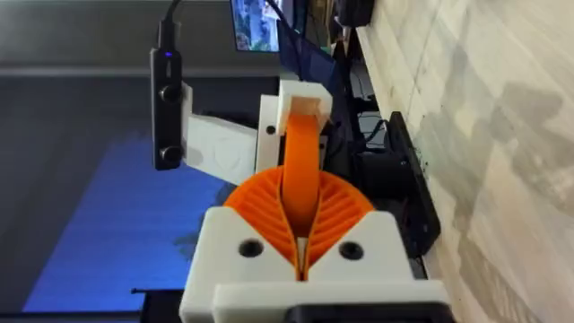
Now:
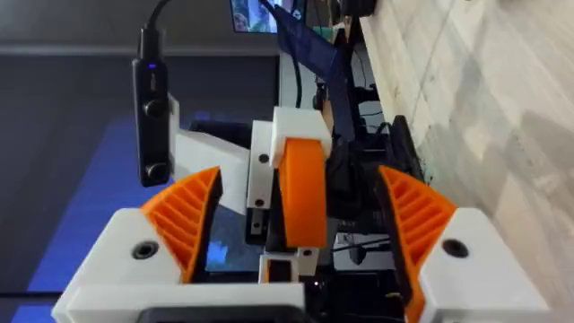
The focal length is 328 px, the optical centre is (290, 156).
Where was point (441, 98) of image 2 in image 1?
[433, 87]
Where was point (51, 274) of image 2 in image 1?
[47, 293]
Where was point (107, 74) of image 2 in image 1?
[111, 95]
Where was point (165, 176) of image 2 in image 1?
[178, 160]
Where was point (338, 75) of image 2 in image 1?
[337, 85]
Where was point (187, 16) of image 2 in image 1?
[191, 39]
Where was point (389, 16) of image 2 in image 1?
[384, 23]
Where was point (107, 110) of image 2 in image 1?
[109, 129]
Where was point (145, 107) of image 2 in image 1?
[161, 92]
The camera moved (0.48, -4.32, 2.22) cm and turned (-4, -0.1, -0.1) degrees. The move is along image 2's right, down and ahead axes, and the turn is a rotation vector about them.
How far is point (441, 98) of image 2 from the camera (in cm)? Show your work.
Same point in image 1: (433, 87)
Lens distortion: small
Without the rotation = (433, 87) rotated by (4, 0.1, 0.1) degrees = (436, 63)
Parallax in y = 63 - 98 = -35 px
Pixels from centre = 63 - 156 = -93 px
Depth = (focal length · move down - pixels from centre · move ahead) / parallax = (328 · (-4.32) - (-93) · 2.22) / (-35) = (-1416.96 - (-206.46)) / (-35) = -1210.5 / (-35) = 34.6 cm
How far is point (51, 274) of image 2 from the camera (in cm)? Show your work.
Same point in image 1: (47, 293)
Lens distortion: small
Without the rotation = (47, 293) rotated by (4, 0.1, 0.1) degrees = (54, 266)
Parallax in y = 266 - 274 = -8 px, too small to triangulate
Depth ≈ 195.6 cm
